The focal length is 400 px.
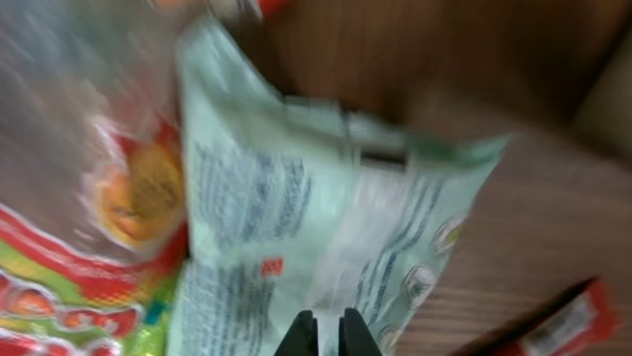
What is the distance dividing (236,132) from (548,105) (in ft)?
0.33

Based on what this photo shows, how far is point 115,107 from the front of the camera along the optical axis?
0.07 meters

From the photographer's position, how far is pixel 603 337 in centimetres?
16.6

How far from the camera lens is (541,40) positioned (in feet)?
0.37

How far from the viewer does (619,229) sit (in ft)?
0.49

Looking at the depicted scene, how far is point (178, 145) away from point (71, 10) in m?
0.03

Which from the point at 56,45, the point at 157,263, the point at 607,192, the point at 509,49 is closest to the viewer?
the point at 56,45

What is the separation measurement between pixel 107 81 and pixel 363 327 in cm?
6.8

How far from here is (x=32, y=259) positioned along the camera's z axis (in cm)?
8.8

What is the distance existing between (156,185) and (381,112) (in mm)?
66

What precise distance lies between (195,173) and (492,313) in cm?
13.7

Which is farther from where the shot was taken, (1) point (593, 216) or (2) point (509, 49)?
(1) point (593, 216)

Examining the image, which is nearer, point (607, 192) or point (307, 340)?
point (307, 340)

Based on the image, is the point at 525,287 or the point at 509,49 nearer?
the point at 509,49

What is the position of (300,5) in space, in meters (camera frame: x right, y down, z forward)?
(-0.004, -0.044, 0.102)

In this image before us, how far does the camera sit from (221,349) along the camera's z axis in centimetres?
10.0

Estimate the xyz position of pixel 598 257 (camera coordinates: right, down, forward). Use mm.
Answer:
(114, 32, 153)

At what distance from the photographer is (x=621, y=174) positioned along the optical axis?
5.41 inches

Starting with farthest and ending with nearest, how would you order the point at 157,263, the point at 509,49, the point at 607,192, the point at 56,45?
the point at 607,192 > the point at 509,49 > the point at 157,263 > the point at 56,45

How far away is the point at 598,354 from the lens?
0.18 m

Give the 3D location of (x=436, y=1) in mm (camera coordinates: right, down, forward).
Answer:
(32, -47, 106)

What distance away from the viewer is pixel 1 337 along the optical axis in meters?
0.10
